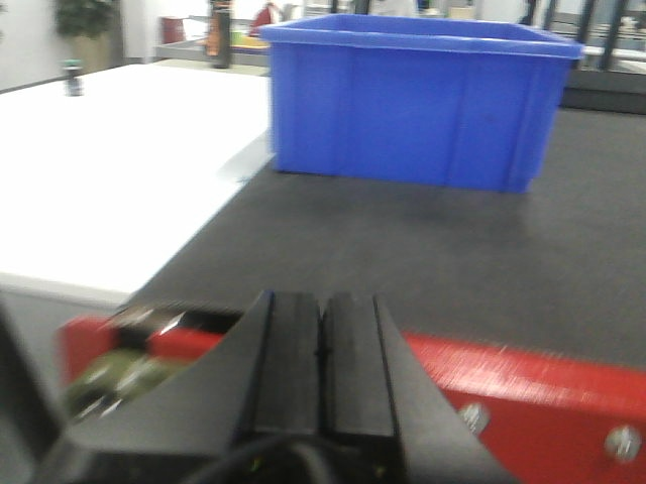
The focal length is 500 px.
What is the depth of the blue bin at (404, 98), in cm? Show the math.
Physical size: about 32.4 cm
Edge pixels: (272, 87), (554, 111)
Size in the image = sqrt((554 - 272)^2 + (111 - 87)^2) = 283 px
Distance = focal length * physical size / size in the image = 500 * 32.4 / 283 = 57.2 cm
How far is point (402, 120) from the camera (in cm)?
59.3
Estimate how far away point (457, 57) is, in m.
0.55
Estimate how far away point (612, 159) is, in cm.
74.9
